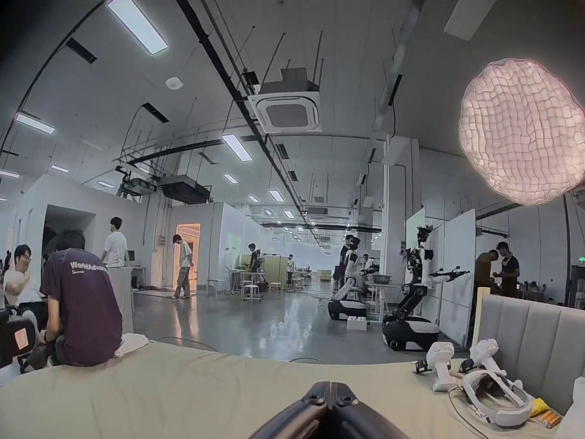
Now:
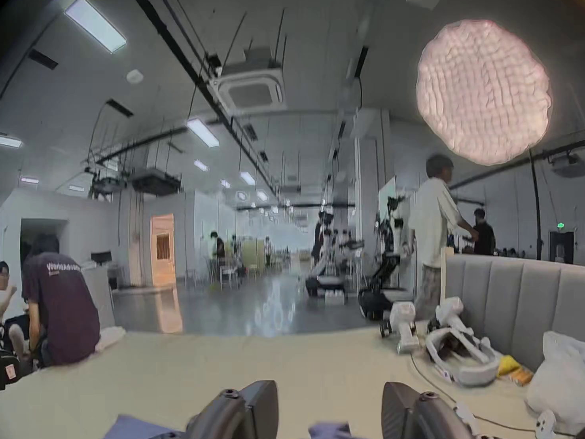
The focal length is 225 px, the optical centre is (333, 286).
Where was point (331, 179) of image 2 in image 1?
[358, 203]
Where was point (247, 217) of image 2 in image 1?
[271, 233]
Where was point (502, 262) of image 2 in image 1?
[539, 308]
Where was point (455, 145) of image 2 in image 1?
[494, 183]
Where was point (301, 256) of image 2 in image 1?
[322, 276]
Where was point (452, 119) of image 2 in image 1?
[493, 158]
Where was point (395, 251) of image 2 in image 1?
[423, 282]
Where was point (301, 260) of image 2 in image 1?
[322, 280]
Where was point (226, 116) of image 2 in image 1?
[261, 133]
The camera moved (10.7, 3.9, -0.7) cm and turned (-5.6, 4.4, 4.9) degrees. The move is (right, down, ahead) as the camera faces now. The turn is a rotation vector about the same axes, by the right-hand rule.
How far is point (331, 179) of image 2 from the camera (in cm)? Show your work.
In image 1: (358, 203)
Lens distortion: too large to triangulate
Depth by eye ~ 722.2 cm
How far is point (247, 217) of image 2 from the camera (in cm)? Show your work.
In image 1: (271, 233)
Lens distortion: too large to triangulate
Depth by eye ~ 703.1 cm
